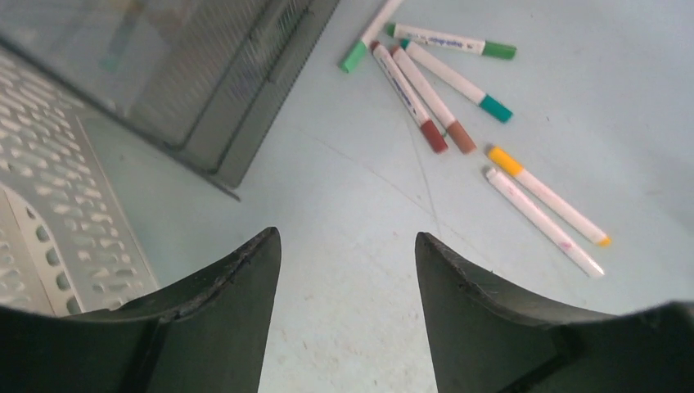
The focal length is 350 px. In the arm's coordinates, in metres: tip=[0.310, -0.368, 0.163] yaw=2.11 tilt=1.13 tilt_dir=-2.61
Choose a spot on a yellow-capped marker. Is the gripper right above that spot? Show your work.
Yellow-capped marker: pixel (588, 229)
Where the gripper would land: (347, 263)
Offset right in the picture ≈ 0.202 m
Offset up in the picture ≈ 0.025 m
Picture right, in the arm's axes = (cos(yaw), sin(yaw)) = (cos(2.11), sin(2.11)) = (-0.513, 0.858)
Picture up, in the arm's axes = (-sin(yaw), cos(yaw)) = (-0.858, -0.513)
Move = offset right × picture right + offset up × picture up = 0.202 × (-0.513, 0.858) + 0.025 × (-0.858, -0.513) = (-0.125, 0.160) m
Target = tip + move = (0.310, -0.368) + (-0.125, 0.160) = (0.185, -0.208) m
Length of the move = √((-0.125)² + 0.160²) = 0.203 m
Lined up (within 0.02 m)? 0.203 ≥ 0.02, so no
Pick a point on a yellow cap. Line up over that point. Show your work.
Yellow cap: pixel (497, 155)
Where the gripper would land: (347, 263)
Offset right in the picture ≈ 0.132 m
Offset up in the picture ≈ 0.091 m
Picture right, in the arm's axes = (cos(yaw), sin(yaw)) = (cos(2.11), sin(2.11)) = (-0.513, 0.858)
Picture up, in the arm's axes = (-sin(yaw), cos(yaw)) = (-0.858, -0.513)
Move = offset right × picture right + offset up × picture up = 0.132 × (-0.513, 0.858) + 0.091 × (-0.858, -0.513) = (-0.146, 0.067) m
Target = tip + move = (0.310, -0.368) + (-0.146, 0.067) = (0.164, -0.301) m
Length of the move = √((-0.146)² + 0.067²) = 0.161 m
Lined up already (within 0.02 m)? 0.161 ≥ 0.02, so no
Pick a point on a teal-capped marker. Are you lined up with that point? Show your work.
Teal-capped marker: pixel (483, 100)
Where the gripper would land: (347, 263)
Offset right in the picture ≈ 0.125 m
Offset up in the picture ≈ 0.143 m
Picture right, in the arm's axes = (cos(yaw), sin(yaw)) = (cos(2.11), sin(2.11)) = (-0.513, 0.858)
Picture up, in the arm's axes = (-sin(yaw), cos(yaw)) = (-0.858, -0.513)
Move = offset right × picture right + offset up × picture up = 0.125 × (-0.513, 0.858) + 0.143 × (-0.858, -0.513) = (-0.187, 0.034) m
Target = tip + move = (0.310, -0.368) + (-0.187, 0.034) = (0.123, -0.334) m
Length of the move = √((-0.187)² + 0.034²) = 0.190 m
Lined up (within 0.02 m)? 0.190 ≥ 0.02, so no
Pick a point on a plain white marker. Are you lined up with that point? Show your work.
Plain white marker: pixel (502, 183)
Where the gripper would land: (347, 263)
Offset right in the picture ≈ 0.133 m
Offset up in the picture ≈ 0.065 m
Picture right, in the arm's axes = (cos(yaw), sin(yaw)) = (cos(2.11), sin(2.11)) = (-0.513, 0.858)
Picture up, in the arm's axes = (-sin(yaw), cos(yaw)) = (-0.858, -0.513)
Move = offset right × picture right + offset up × picture up = 0.133 × (-0.513, 0.858) + 0.065 × (-0.858, -0.513) = (-0.124, 0.081) m
Target = tip + move = (0.310, -0.368) + (-0.124, 0.081) = (0.186, -0.287) m
Length of the move = √((-0.124)² + 0.081²) = 0.148 m
Lined up (within 0.02 m)? 0.148 ≥ 0.02, so no
